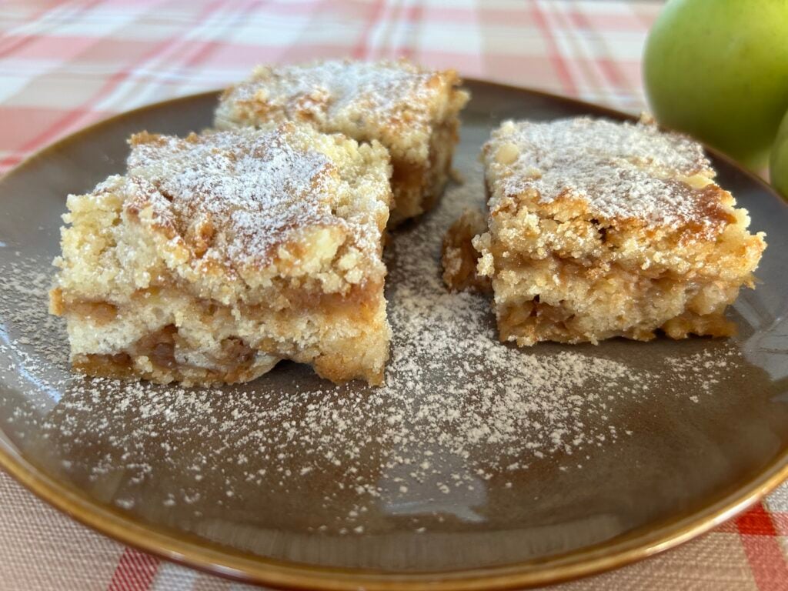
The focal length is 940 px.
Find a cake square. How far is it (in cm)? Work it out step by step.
Location: (229, 258)
Opposite edges: (55, 287), (381, 235)
Apparent span = sqrt((381 - 55)^2 + (287 - 235)^2) = 330 px
Physical span: about 6.3 cm
Distance = focal length * physical span / apparent span = 940 * 6.3 / 330 = 17.9 cm
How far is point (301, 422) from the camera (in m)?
0.176
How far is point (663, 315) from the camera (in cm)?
19.5
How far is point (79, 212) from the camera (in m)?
0.178
